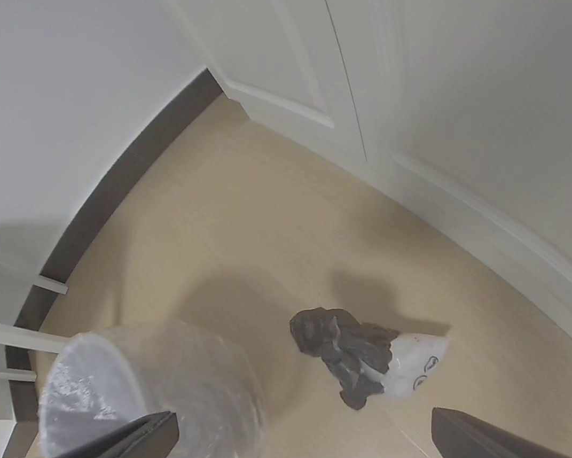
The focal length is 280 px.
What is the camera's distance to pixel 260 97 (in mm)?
493

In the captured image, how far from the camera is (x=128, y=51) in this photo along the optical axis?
0.584 m

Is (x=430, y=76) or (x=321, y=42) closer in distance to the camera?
(x=430, y=76)

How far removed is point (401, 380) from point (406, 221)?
0.825ft

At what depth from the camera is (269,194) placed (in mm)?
561

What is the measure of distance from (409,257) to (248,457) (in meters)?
0.349

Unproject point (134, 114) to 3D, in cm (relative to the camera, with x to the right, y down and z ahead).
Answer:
(-40.6, -32.0, 68.4)

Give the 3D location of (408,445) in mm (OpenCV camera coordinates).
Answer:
(166, 285, 278)

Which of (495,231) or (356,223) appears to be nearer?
(495,231)

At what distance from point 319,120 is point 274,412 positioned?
448 mm

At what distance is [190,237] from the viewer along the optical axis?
59.1cm

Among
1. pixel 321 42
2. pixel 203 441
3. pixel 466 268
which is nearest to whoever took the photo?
pixel 203 441

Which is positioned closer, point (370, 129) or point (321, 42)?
point (321, 42)

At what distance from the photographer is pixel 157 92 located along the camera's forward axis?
0.694 m

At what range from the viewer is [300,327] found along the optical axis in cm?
26.0

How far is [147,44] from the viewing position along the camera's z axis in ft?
1.989

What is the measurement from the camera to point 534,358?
0.266 m

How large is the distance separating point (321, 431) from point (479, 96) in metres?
0.431

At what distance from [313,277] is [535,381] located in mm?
374

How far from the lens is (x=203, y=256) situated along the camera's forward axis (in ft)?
1.814

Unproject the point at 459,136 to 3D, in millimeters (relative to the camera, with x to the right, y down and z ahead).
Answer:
(151, -87, 216)

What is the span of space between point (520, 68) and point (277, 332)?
431 millimetres

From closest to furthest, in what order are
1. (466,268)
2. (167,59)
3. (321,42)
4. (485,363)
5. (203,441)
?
(203,441)
(321,42)
(485,363)
(466,268)
(167,59)
